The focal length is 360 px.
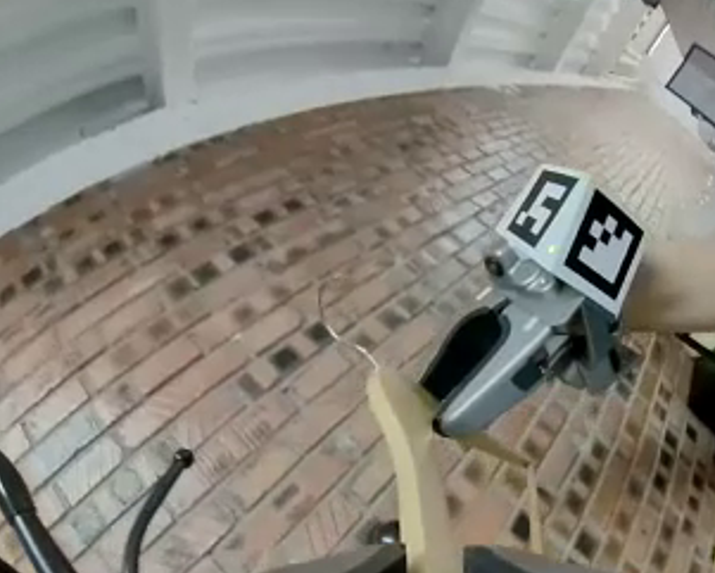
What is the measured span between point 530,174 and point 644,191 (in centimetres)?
86.0

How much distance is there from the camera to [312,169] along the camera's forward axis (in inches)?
37.62

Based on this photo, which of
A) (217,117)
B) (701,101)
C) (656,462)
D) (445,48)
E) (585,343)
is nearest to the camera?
(585,343)

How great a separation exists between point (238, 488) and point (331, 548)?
0.512 ft

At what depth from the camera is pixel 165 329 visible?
600 mm

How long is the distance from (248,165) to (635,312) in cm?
91.8

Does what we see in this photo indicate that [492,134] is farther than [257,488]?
Yes

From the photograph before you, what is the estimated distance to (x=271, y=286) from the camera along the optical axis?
0.691 metres

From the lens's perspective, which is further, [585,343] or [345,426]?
[345,426]

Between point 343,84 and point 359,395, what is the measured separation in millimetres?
1272

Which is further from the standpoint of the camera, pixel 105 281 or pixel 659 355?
pixel 659 355

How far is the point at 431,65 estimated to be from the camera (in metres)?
1.829

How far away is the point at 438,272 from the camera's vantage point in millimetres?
791

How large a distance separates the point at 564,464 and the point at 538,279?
20.64 inches

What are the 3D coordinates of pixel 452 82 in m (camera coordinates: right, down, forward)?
(0.434, -1.043, 1.708)

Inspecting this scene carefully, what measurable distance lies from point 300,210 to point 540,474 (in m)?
0.747

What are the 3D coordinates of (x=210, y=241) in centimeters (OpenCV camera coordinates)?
(-30.0, -9.8, 74.2)

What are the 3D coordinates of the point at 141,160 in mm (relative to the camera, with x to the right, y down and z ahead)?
(-557, -339, 894)

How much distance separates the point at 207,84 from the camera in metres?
1.313

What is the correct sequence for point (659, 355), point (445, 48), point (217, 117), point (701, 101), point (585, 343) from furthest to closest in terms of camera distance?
point (445, 48) > point (701, 101) > point (217, 117) > point (659, 355) > point (585, 343)

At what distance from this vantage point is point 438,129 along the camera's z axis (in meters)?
1.273

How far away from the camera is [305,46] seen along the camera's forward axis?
1496mm

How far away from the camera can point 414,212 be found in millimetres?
915
